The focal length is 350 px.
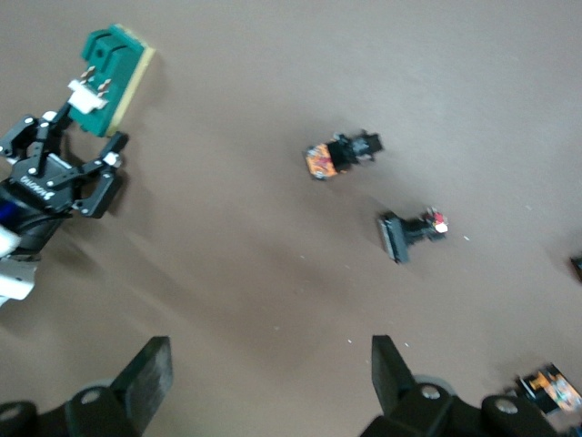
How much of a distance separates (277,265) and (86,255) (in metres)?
0.279

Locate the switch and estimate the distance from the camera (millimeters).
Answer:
[109,73], 372 millimeters

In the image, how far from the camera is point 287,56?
37.2 cm

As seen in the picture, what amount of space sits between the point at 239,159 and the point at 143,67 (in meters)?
0.155

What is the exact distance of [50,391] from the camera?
57.6 cm

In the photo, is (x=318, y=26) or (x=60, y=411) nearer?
(x=60, y=411)

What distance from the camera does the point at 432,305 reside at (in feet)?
1.318

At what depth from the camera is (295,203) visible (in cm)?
40.8

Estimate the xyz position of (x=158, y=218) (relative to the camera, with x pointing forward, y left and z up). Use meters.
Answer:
(0.454, 0.174, 0.001)

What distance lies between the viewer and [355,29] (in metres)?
0.352

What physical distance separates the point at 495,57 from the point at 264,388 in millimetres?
474

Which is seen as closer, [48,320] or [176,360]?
[176,360]

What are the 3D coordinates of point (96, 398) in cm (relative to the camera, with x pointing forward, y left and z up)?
(10.6, 6.0, -5.4)

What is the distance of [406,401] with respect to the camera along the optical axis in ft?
0.334

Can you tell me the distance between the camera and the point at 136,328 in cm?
50.5

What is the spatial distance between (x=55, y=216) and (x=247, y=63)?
28.9 centimetres

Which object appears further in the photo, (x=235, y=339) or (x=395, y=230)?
(x=235, y=339)

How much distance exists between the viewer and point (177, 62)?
399 millimetres
